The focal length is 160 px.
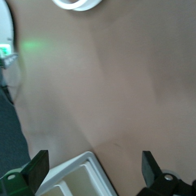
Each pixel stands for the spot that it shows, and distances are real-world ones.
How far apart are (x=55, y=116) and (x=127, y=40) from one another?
0.29 m

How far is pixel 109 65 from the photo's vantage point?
0.853 ft

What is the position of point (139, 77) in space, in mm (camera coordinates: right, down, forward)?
(60, -30, 229)

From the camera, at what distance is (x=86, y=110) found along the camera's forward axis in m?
0.33

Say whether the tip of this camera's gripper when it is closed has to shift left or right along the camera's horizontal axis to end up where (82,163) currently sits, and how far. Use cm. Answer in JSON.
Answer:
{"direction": "left", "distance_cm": 2.9}

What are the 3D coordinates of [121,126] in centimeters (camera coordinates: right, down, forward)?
(4.2, 5.1, 27.8)

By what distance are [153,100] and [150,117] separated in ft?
0.09

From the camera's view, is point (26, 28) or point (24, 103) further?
point (24, 103)

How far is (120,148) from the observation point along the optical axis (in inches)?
11.57

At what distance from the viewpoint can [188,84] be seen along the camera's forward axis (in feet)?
0.61

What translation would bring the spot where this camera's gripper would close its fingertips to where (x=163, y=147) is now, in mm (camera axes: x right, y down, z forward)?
(101, 10, 66)

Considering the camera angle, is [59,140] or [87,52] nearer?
[87,52]

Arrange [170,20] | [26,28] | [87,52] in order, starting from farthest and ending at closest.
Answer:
[26,28] → [87,52] → [170,20]

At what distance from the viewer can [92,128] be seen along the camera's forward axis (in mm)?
336

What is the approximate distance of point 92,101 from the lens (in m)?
0.31

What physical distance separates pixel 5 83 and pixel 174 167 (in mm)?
657

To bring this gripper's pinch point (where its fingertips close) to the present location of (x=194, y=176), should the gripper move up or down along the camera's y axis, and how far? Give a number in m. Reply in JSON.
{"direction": "down", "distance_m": 0.043}

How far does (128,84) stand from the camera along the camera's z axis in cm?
24.4

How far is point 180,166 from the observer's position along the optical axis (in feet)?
0.72

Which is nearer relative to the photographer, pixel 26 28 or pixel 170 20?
pixel 170 20

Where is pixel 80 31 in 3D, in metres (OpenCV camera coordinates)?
(-0.031, -0.119, 0.285)

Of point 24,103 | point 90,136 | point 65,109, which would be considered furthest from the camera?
point 24,103

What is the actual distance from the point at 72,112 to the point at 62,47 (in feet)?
0.47

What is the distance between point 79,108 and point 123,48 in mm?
170

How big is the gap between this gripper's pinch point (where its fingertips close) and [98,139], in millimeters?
171

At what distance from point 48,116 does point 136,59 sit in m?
0.33

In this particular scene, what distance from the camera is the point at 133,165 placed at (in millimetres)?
283
